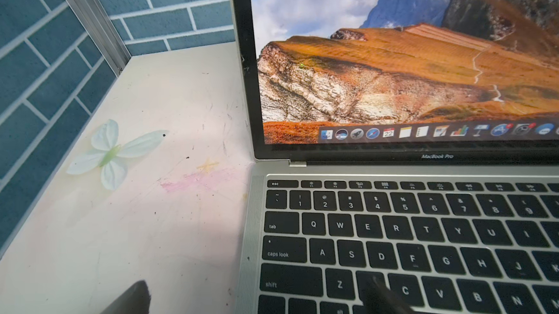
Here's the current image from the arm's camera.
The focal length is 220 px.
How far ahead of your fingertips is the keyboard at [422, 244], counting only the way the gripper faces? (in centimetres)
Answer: About 4.2 cm
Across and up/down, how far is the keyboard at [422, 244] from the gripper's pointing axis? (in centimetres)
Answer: Right: 11.0 cm, then down: 2.4 cm
